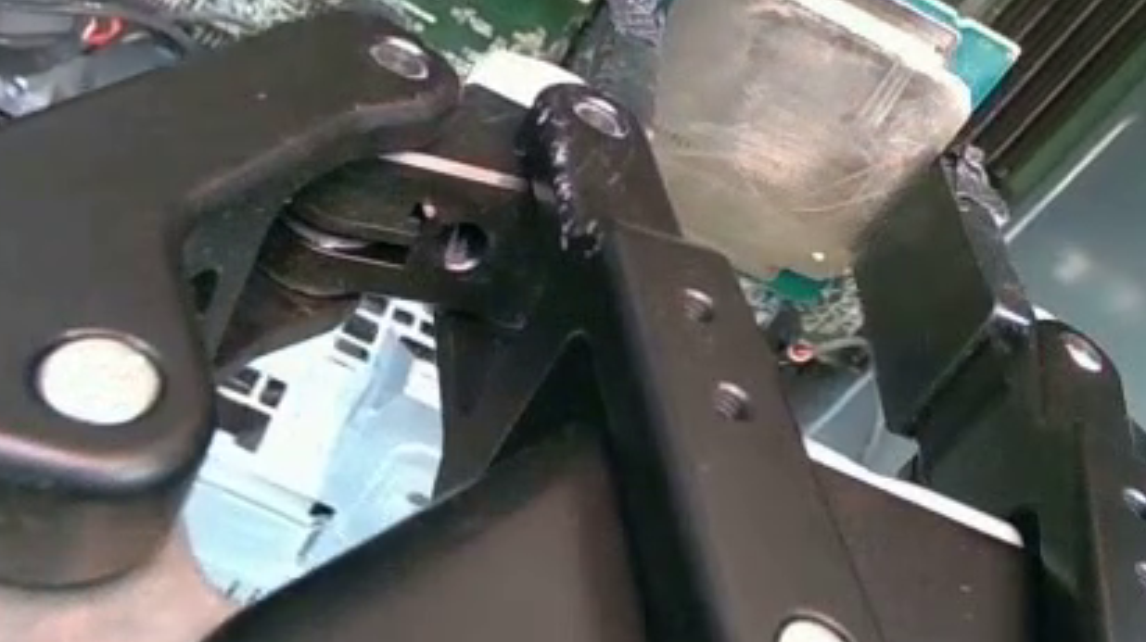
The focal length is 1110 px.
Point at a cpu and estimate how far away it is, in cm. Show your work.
Location: (796, 104)
Edge pixels: (659, 35), (907, 173)
Size in the image = sqrt((907 - 659)**2 + (173 - 35)**2) = 284 px
True size ~ 3.9 cm
Depth = focal length * true size / size in the image = 1110 * 3.9 / 284 = 15.2 cm
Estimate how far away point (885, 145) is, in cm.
14.8
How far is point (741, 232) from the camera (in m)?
0.158
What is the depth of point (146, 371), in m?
0.062
